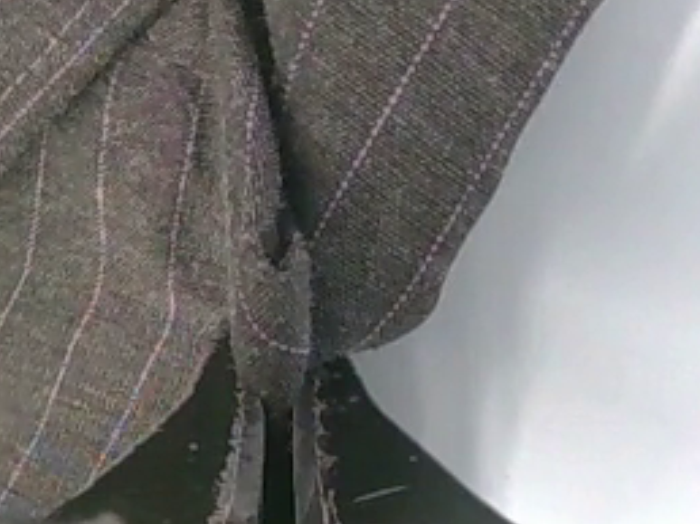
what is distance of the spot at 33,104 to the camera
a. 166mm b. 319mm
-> a
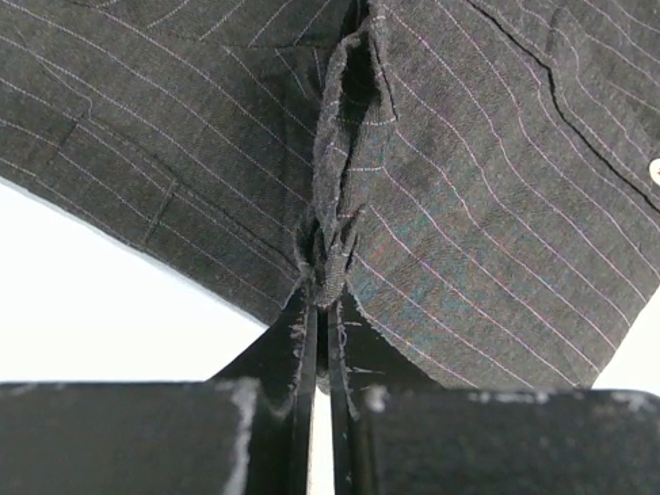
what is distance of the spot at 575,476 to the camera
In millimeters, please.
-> 30mm
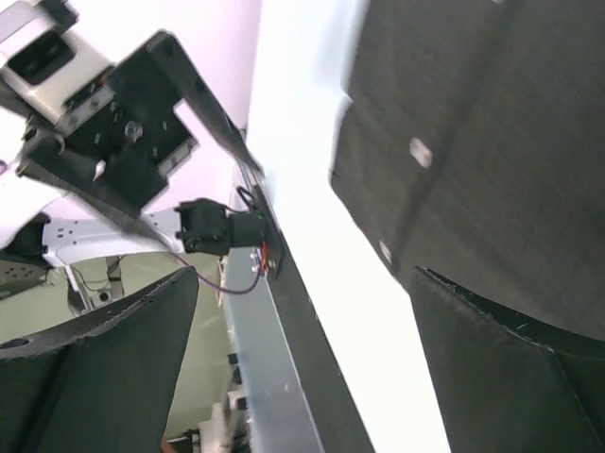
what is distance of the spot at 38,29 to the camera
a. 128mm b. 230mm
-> b
